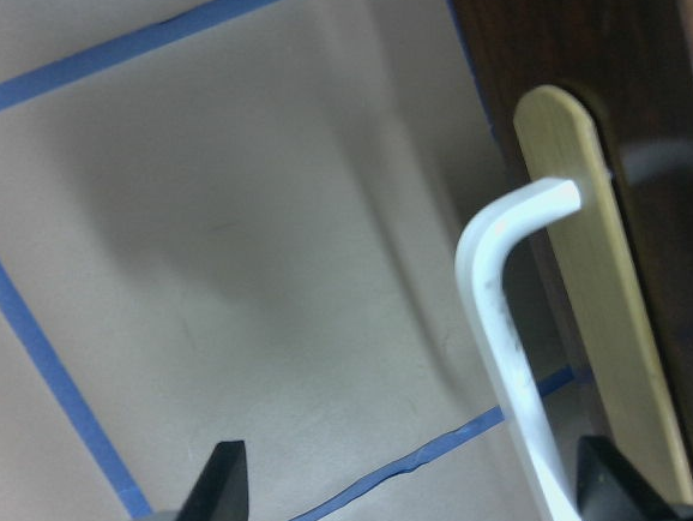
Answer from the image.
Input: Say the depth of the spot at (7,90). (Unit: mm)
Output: About 235 mm.
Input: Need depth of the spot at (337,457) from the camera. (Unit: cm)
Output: About 29.3 cm.
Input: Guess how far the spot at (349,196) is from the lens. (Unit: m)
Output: About 0.272 m.
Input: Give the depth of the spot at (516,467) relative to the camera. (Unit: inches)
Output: About 12.5 in.
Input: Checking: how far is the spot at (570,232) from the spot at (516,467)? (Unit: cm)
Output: About 20.0 cm.
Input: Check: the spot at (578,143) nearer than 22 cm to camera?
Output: Yes.
